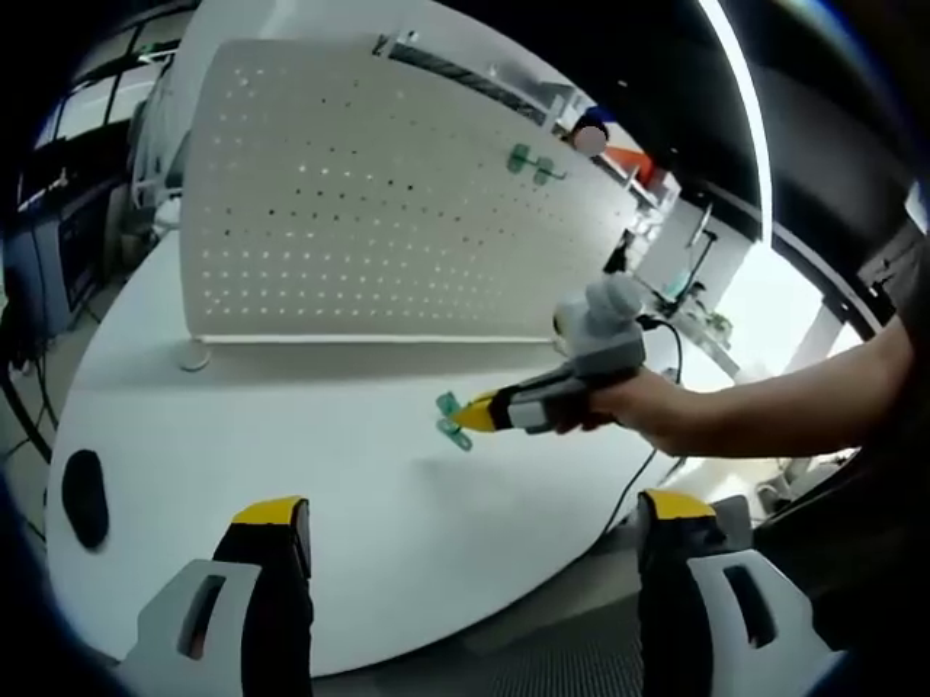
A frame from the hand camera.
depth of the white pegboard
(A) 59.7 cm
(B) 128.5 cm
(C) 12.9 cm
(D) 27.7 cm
(D) 27.7 cm
